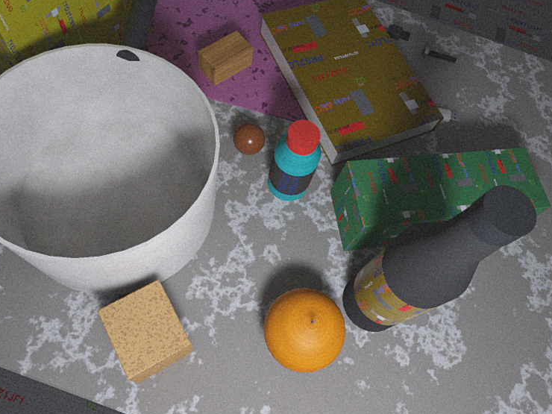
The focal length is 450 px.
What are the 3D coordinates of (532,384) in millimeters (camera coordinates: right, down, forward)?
(250, 173, 438)

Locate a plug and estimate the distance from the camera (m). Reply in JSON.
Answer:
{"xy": [397, 33], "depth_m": 0.594}

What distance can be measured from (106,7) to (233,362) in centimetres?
37.7

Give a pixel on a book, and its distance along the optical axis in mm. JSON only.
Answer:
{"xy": [348, 77], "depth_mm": 524}

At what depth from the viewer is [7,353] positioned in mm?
389

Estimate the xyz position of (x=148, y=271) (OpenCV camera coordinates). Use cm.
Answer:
(-10.9, 5.6, 38.4)

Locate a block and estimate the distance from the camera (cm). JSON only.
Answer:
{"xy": [225, 57], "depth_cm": 51.0}

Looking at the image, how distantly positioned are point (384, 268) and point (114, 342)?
0.217m

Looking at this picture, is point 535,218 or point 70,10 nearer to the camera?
point 535,218

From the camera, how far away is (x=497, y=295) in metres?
0.471

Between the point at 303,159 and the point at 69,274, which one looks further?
the point at 303,159

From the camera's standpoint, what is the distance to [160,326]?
361mm

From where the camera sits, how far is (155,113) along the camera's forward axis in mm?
472

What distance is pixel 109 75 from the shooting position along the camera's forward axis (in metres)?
0.426

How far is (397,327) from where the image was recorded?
44.3 cm

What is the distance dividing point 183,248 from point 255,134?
15.0 cm

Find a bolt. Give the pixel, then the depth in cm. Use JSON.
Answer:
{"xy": [437, 55], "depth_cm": 58.7}

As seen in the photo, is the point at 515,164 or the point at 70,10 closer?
the point at 70,10

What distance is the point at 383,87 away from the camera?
52.5cm

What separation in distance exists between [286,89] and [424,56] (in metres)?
0.195

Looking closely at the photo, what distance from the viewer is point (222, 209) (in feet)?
1.541
